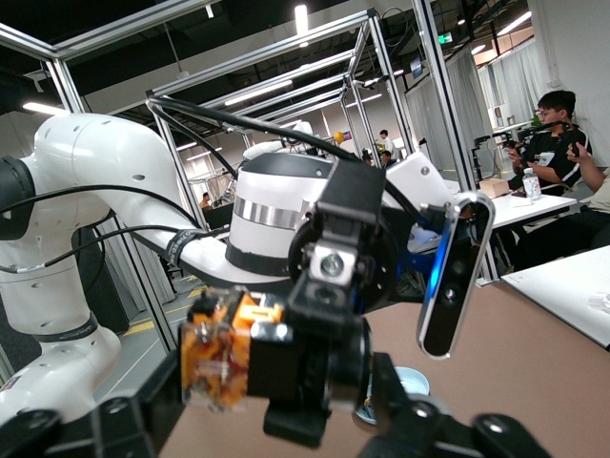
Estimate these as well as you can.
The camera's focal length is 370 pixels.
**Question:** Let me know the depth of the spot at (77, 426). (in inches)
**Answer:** Somewhere near 4.3 in.

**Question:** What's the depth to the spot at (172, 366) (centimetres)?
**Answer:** That's 13.6 cm.

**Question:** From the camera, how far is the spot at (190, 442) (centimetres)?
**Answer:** The depth is 90.6 cm.

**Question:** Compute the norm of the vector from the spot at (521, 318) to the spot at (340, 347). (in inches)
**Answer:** Close to 40.6 in.

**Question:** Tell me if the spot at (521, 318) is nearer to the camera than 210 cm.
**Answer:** yep

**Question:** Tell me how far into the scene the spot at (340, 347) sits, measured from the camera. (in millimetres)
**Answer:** The depth is 129 mm.

